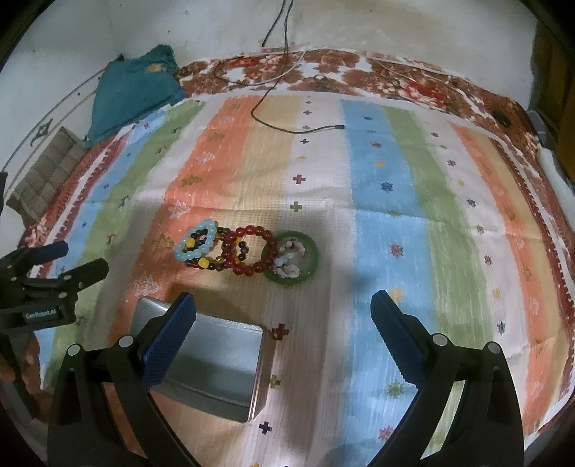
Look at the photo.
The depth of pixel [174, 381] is 19.4 cm.
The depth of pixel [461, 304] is 21.9 cm.
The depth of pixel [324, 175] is 34.4 cm.
